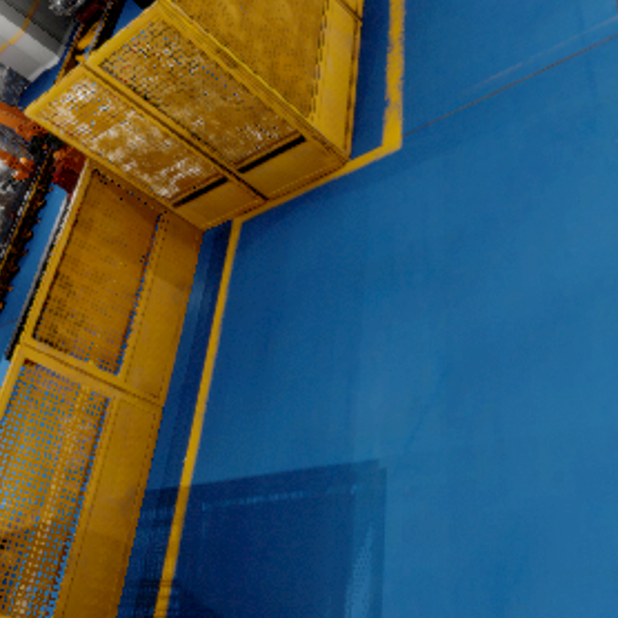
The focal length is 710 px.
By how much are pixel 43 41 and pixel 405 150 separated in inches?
501

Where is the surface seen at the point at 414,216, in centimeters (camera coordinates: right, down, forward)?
(81, -75, 552)

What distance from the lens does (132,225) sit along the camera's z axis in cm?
690

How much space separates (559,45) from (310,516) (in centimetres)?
385

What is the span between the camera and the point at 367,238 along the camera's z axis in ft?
18.9

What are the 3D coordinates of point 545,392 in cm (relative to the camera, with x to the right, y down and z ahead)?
(133, 43, 422)

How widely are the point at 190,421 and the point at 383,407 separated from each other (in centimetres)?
207

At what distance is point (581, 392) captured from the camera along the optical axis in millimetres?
4080

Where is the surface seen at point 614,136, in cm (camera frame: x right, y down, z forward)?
(197, -114, 459)

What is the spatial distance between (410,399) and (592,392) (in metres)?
1.19

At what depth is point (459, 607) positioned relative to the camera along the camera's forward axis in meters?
4.07

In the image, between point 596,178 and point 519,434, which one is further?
point 596,178

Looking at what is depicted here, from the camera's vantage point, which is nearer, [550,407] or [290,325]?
[550,407]

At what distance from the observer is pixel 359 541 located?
15.3ft

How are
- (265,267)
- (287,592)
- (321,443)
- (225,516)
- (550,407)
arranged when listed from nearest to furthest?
(550,407) → (287,592) → (321,443) → (225,516) → (265,267)

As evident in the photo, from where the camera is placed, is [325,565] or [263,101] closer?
[325,565]

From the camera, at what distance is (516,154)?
5.08 meters

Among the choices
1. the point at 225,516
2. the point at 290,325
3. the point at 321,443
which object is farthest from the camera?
the point at 290,325

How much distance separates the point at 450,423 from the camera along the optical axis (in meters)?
4.56

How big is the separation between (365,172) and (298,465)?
8.28ft

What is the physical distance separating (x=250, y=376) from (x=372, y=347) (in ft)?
4.13

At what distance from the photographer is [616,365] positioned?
4004mm

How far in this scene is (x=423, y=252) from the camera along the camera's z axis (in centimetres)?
530
